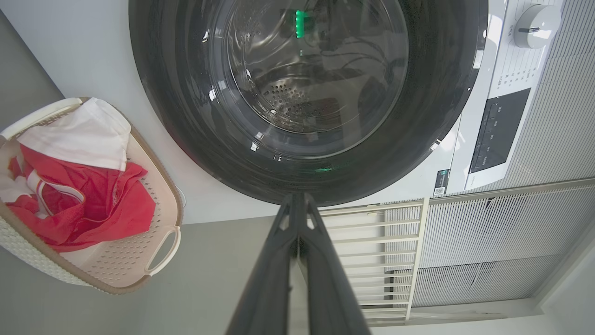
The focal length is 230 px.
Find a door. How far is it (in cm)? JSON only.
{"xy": [185, 121], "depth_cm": 38.9}
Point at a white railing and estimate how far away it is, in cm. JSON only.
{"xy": [372, 241], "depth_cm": 208.2}
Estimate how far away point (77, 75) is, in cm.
37.9
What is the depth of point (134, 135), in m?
0.428
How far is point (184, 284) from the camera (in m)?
0.687
